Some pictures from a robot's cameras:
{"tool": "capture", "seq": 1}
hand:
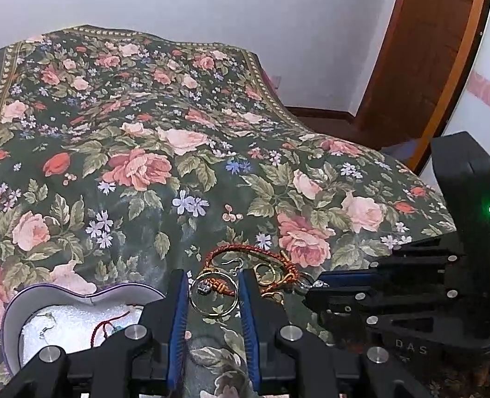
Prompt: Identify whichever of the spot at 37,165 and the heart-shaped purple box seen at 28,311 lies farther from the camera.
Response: The spot at 37,165 is deeper.

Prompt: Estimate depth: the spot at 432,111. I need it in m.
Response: Around 1.518 m.

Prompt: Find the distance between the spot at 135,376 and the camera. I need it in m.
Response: About 0.062 m from the camera.

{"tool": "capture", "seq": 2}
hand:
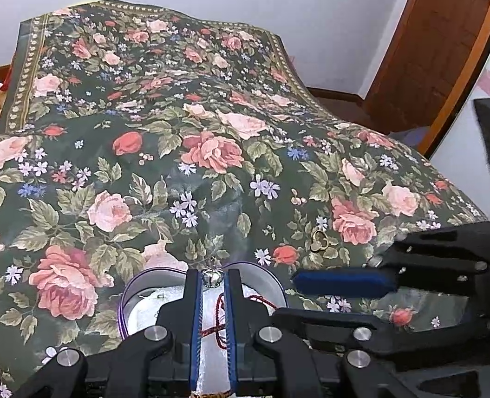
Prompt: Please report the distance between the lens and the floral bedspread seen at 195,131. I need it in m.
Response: Its depth is about 0.276 m.

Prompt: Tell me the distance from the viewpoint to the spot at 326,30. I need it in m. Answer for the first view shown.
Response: 1.669 m from the camera.

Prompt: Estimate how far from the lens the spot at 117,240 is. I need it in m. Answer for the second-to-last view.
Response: Around 0.195 m.

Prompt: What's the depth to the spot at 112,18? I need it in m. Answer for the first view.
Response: Roughly 1.091 m.

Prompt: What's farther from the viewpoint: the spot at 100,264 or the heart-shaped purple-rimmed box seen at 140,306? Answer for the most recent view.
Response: Farther: the spot at 100,264

